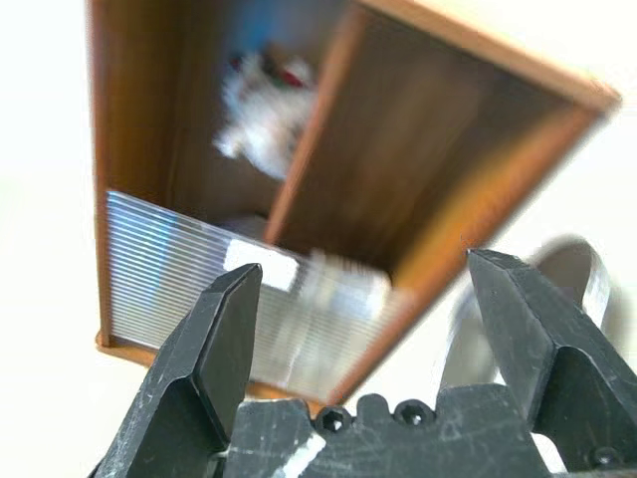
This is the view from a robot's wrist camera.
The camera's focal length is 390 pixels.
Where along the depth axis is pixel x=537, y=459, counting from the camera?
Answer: 0.053 m
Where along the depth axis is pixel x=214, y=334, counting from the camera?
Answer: 0.078 m
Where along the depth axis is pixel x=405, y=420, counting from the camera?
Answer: 0.064 m
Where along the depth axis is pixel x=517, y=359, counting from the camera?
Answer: 0.083 m
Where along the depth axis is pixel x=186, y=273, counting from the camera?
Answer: 0.524 m
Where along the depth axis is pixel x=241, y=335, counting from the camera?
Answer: 0.096 m
